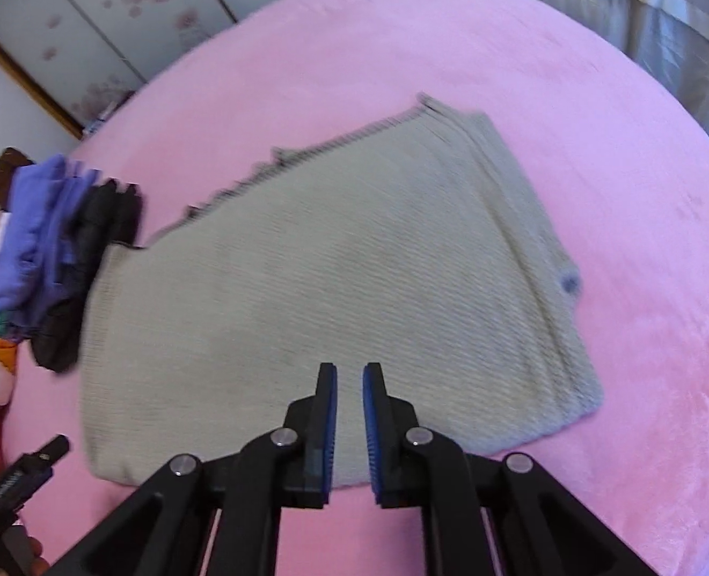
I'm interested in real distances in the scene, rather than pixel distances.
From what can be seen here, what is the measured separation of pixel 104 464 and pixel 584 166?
610mm

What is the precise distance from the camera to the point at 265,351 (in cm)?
26.1

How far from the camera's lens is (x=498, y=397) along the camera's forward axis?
18.5 cm

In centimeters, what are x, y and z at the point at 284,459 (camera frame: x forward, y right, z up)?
(7.4, -1.7, -4.3)

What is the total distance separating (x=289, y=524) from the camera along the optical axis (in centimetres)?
19.5

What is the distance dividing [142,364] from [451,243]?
1.108 feet

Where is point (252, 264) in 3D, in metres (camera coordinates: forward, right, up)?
(0.303, -0.097, 0.023)

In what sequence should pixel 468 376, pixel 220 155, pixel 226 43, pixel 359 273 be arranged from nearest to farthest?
pixel 468 376
pixel 359 273
pixel 220 155
pixel 226 43

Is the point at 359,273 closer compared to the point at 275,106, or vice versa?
the point at 359,273

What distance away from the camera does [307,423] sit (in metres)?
0.087

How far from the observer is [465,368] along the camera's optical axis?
0.200 meters

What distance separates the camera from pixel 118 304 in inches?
14.02

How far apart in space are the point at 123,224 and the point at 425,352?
497mm

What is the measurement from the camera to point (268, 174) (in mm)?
345

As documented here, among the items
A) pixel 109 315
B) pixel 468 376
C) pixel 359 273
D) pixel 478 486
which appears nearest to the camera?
pixel 478 486

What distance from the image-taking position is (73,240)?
35.6cm

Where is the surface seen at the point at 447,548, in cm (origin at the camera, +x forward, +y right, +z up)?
(4.5, 1.8, -4.9)

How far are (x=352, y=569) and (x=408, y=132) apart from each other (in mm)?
371

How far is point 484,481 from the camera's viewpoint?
67 millimetres

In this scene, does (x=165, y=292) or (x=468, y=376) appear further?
(x=165, y=292)

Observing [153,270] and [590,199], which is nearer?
[590,199]

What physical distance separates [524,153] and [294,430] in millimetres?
284

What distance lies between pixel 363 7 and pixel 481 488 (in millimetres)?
808
